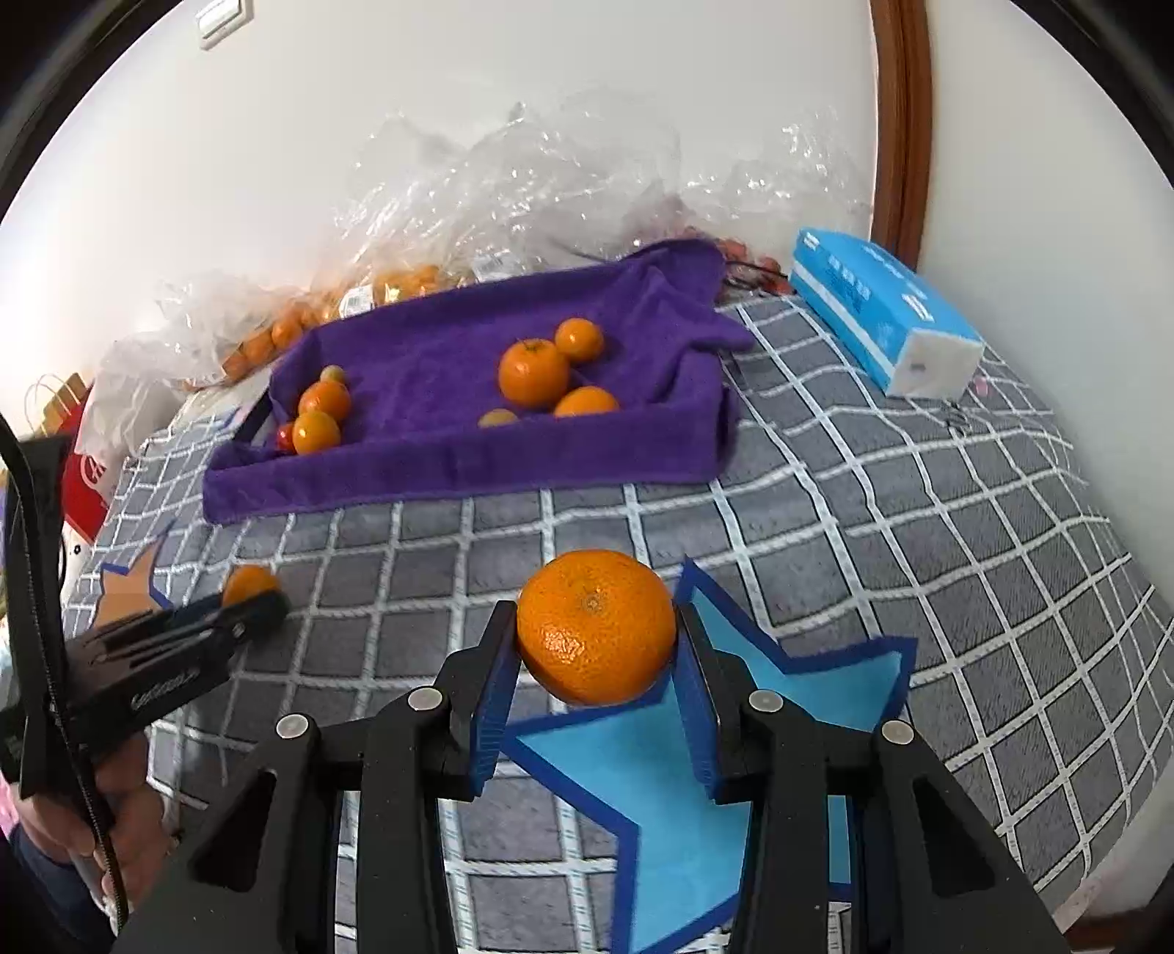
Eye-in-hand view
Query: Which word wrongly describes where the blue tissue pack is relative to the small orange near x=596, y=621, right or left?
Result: left
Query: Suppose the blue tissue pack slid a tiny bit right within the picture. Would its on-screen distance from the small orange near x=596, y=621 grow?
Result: yes
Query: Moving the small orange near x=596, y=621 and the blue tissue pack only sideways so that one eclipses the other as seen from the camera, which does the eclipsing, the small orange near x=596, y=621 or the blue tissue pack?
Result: the small orange
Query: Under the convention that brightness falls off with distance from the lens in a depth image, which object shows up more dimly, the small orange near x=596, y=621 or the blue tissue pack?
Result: the blue tissue pack
